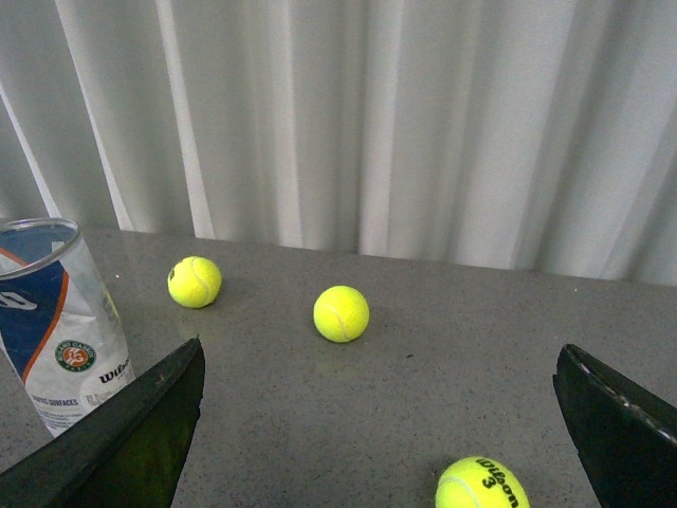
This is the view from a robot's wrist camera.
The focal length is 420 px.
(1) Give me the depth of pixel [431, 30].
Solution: Roughly 52.3 centimeters
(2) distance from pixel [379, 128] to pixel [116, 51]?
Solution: Roughly 38.7 centimeters
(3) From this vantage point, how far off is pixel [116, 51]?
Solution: Roughly 59.1 centimeters
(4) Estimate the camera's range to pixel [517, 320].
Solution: Roughly 56.2 centimeters
